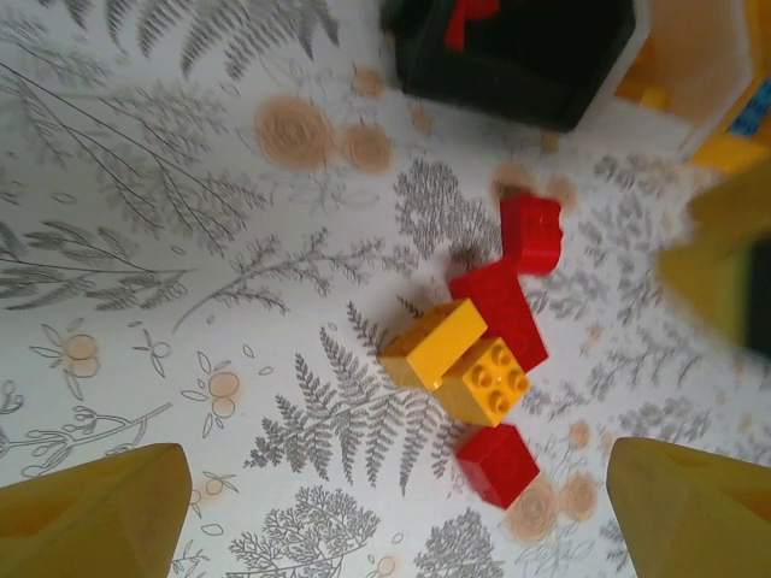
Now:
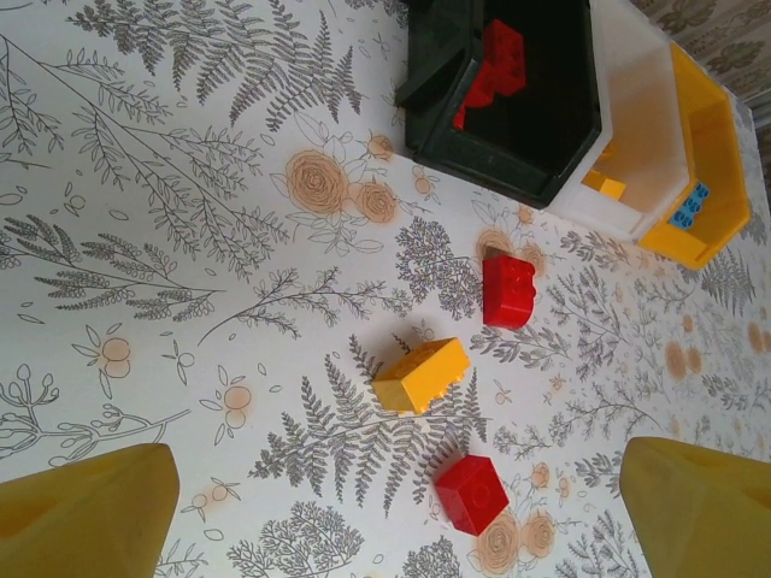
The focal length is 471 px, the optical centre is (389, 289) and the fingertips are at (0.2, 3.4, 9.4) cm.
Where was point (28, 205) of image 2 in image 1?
out of view
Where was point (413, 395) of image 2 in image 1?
[421, 371]
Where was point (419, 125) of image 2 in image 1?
[412, 49]
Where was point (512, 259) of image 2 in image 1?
[534, 198]
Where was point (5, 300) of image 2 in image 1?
out of view
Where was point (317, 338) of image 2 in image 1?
[309, 311]
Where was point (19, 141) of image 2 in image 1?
out of view
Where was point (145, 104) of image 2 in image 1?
[78, 65]
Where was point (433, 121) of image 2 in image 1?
[421, 41]
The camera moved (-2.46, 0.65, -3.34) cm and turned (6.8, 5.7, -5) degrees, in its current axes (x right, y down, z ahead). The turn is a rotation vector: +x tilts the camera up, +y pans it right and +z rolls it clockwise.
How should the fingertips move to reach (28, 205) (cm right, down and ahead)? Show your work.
Match in image 1: out of view, so can't triangulate
Estimated depth: about 19.5 cm
Right of the camera: about -15.2 cm
Down from the camera: about -3.5 cm
Offset = (right, down, depth) - fingertips = (-15.2, -3.5, 19.5) - (0.2, 3.4, 9.4) = (-15.4, -6.9, 10.1) cm
If I closed now, would that point be between the fingertips? no
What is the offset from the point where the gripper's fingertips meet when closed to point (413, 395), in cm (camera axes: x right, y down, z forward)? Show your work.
Match in image 1: (421, 371)
Lens distortion: small
Corrected for the turn = (421, 371) rotated by (-6.8, -5.7, 5) degrees = (364, 430)
Shift in x = 364 - 413 = -49 px
Pixels from centre = 364 - 389 = -25 px
Depth = (focal length * move right - pixels from centre * move ahead) / shift = (471 * (-2.46) - (-25) * (-3.34)) / (-49) = (-1158.66 - 83.5) / (-49) = -1242.16 / (-49) = 25.4 cm
Right of the camera = (x - centre x) * depth / focal length = (413 - 389) * 25.4 / 471 = 1.3 cm
Down from the camera = (y - centre y) * depth / focal length = (395 - 289) * 25.4 / 471 = 5.7 cm
Offset = (right, down, depth) - fingertips = (1.3, 5.7, 25.4) - (0.2, 3.4, 9.4) = (1.1, 2.3, 16.0) cm
If I closed now, would that point be between the fingertips? no
